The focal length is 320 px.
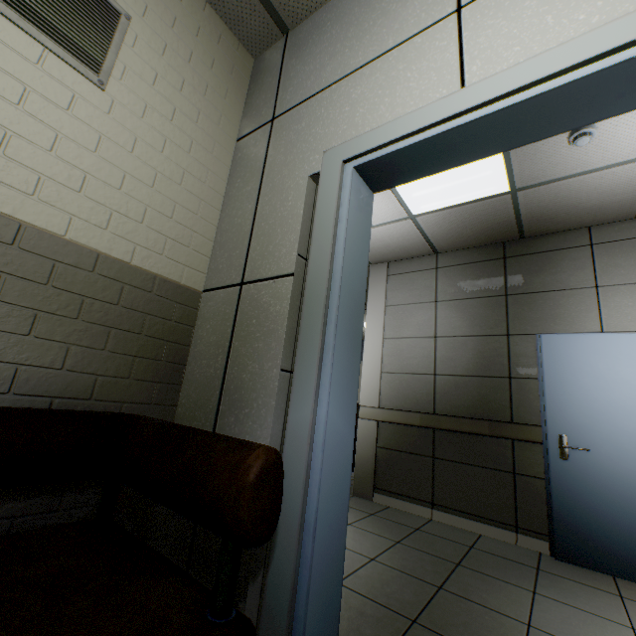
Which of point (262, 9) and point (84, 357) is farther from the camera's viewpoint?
point (262, 9)

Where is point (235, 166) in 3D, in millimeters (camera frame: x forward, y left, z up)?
(1913, 499, 912)

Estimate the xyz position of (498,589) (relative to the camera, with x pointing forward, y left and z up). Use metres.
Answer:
(2.21, -1.25, -1.88)

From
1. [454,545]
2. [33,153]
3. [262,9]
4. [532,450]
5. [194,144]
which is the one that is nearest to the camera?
[33,153]

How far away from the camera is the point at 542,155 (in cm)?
265

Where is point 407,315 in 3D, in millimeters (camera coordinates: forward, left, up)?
(4449, -1258, 35)

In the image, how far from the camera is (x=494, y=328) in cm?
376

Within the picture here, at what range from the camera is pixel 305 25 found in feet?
6.20

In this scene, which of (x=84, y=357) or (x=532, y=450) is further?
(x=532, y=450)

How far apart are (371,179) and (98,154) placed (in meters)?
1.18

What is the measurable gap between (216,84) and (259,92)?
262mm

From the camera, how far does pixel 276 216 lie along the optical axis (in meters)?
1.53

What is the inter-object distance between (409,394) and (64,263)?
3814 mm

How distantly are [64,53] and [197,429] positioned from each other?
1.58m

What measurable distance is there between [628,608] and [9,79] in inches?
174

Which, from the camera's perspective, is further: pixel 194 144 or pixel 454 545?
pixel 454 545

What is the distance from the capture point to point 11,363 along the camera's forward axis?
1103 millimetres

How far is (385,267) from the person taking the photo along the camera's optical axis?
4.85 m

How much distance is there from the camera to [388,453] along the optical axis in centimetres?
408

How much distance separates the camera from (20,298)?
3.71 ft

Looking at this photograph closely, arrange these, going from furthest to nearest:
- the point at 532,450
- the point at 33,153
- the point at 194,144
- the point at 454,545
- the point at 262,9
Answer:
the point at 532,450
the point at 454,545
the point at 262,9
the point at 194,144
the point at 33,153

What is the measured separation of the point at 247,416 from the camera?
1.27 metres

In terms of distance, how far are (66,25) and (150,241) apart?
88cm
